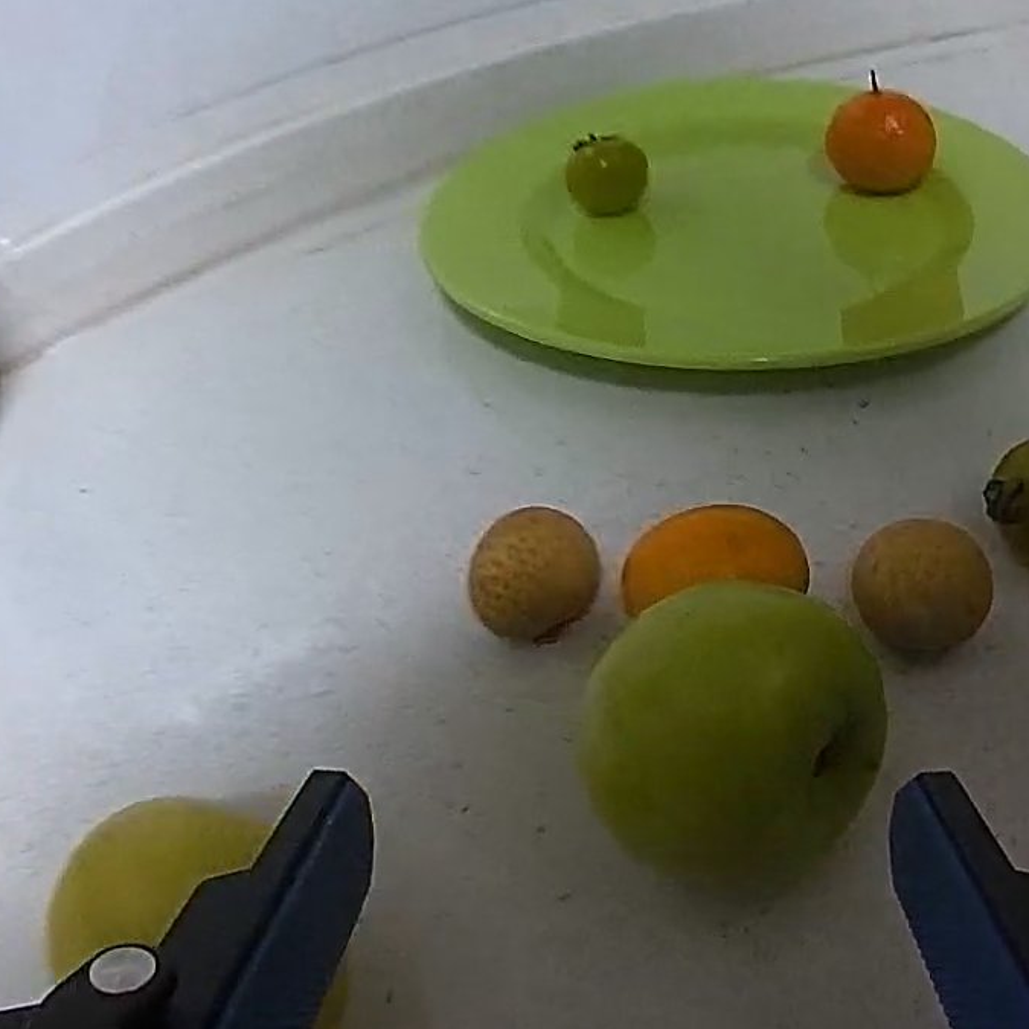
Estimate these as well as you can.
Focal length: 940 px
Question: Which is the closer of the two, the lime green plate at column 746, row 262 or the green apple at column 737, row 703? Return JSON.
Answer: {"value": "green apple"}

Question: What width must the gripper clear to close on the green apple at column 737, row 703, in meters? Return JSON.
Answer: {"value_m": 0.048}

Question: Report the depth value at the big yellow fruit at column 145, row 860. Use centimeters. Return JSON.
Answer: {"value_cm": 11.8}

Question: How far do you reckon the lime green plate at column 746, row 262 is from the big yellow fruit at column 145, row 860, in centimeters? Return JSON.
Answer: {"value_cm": 25.0}

